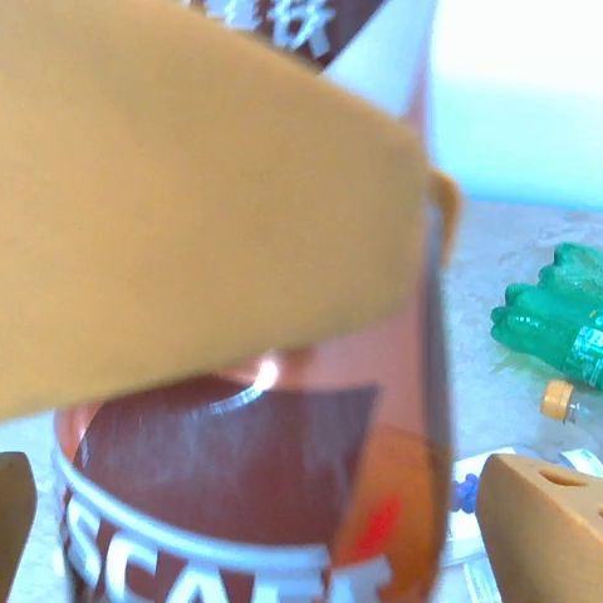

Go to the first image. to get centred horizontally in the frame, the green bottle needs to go left.
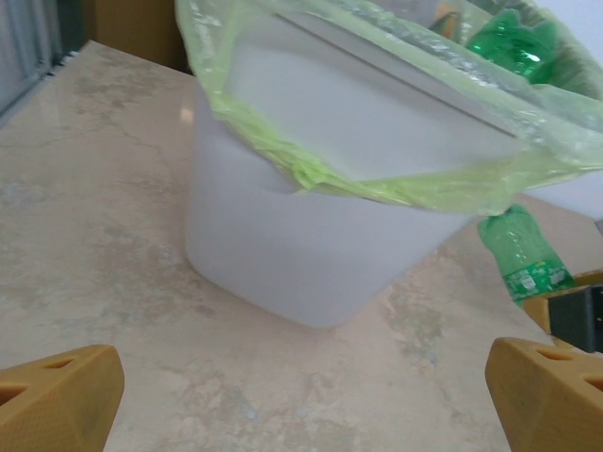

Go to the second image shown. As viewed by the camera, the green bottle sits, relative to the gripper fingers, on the right.
